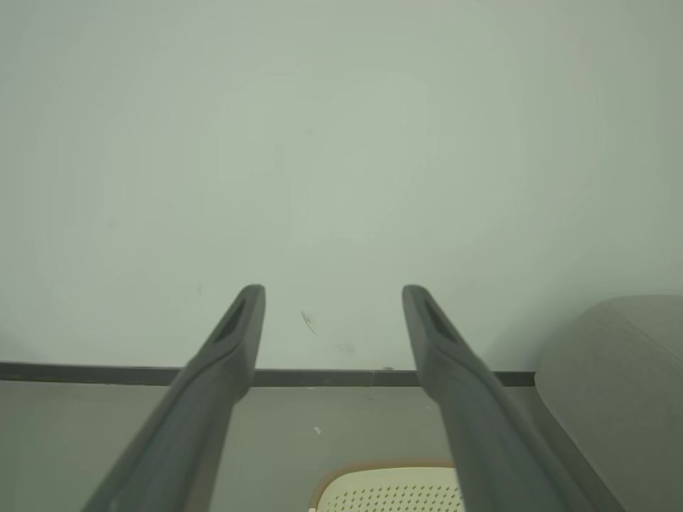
> Tell which is farther away: point x=392, y=287 or point x=435, y=112.
point x=392, y=287
> How far off is point x=395, y=43 from the seat at pixel x=653, y=385? Give it in centimeters.
60.4
> Estimate the distance that separates point x=385, y=259 and point x=319, y=45. Give it in centimeters.
36.0
> Can you tell how far the seat at pixel x=653, y=385 is from the camera? Give it in centimeters.
48.3
> What's the distance from my viewpoint to point x=197, y=161? Give it in centimeters.
52.0
> Taking 50 centimeters as the threshold, is point x=481, y=292 beyond it from the camera? Answer yes or no.
Yes
